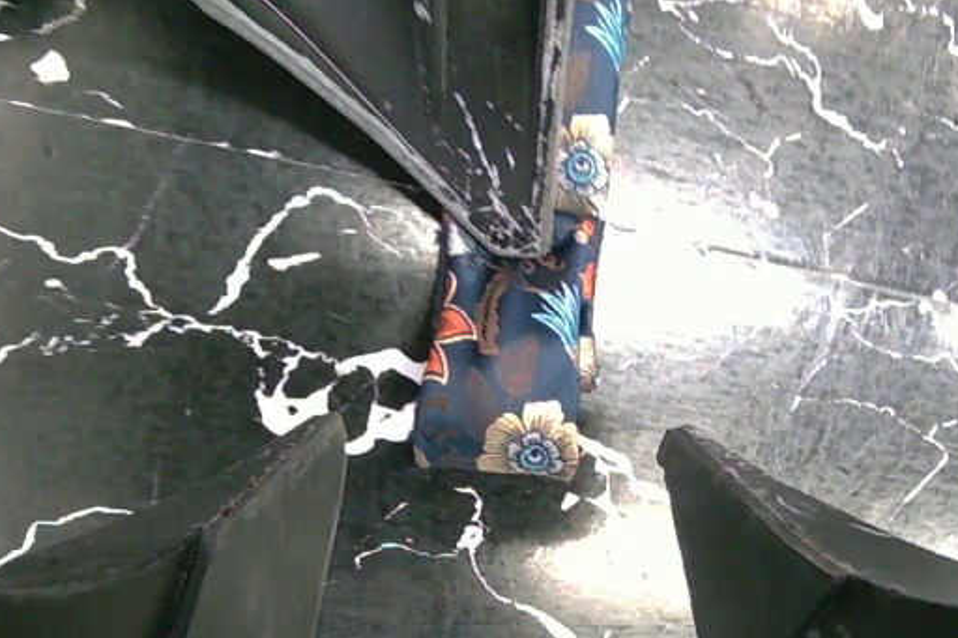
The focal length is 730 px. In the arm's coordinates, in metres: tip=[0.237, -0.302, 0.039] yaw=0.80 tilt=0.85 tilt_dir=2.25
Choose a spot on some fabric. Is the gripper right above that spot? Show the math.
Fabric: pixel (509, 369)
Spot straight below the gripper: (503, 433)
Offset right in the image ≈ 0.002 m
Offset up in the image ≈ 0.014 m
Image right, in the arm's axes = (cos(yaw), sin(yaw)) = (cos(0.80), sin(0.80)) = (0.697, 0.717)
Image up, in the arm's axes = (-sin(yaw), cos(yaw)) = (-0.717, 0.697)
Move = offset right × image right + offset up × image up = 0.002 × (0.697, 0.717) + 0.014 × (-0.717, 0.697) = (-0.009, 0.011) m
Target = tip + move = (0.237, -0.302) + (-0.009, 0.011) = (0.228, -0.291) m
Length of the move = √((-0.009)² + 0.011²) = 0.014 m
Lined up (within 0.02 m)? 0.014 < 0.02, so yes
